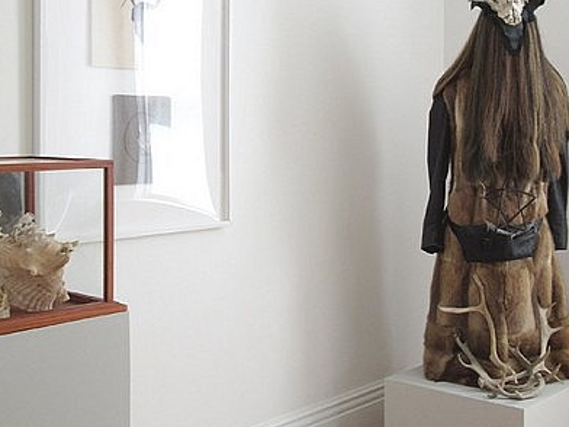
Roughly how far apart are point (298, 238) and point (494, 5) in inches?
39.4

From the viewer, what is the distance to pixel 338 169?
11.4ft

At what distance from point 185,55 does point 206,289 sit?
2.31 feet

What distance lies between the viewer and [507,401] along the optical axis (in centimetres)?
302

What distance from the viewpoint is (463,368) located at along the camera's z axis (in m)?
3.24

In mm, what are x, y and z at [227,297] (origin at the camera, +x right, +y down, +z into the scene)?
(-178, 259, 3032)

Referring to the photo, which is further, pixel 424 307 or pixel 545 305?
pixel 424 307

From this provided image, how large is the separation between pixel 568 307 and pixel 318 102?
3.77 ft

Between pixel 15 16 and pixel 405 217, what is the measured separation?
1.88 metres

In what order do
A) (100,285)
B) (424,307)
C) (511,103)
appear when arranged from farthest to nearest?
(424,307), (511,103), (100,285)

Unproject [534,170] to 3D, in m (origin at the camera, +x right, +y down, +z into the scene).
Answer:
(0.79, -0.13, 3.04)

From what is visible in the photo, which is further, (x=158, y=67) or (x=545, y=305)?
(x=545, y=305)

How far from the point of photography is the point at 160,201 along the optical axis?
109 inches

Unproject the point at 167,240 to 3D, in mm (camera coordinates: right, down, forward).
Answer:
(-336, 77, 2810)

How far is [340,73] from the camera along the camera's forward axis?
3.44 metres

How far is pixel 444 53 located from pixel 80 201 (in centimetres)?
234

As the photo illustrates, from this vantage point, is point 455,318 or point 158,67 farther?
point 455,318

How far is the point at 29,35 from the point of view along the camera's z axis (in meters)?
2.42

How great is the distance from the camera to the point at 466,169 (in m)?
3.10

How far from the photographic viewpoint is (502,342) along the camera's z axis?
3.11m

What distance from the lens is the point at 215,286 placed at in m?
2.99

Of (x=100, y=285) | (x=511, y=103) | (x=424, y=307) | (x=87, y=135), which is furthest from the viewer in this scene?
(x=424, y=307)

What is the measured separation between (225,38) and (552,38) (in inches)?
55.1
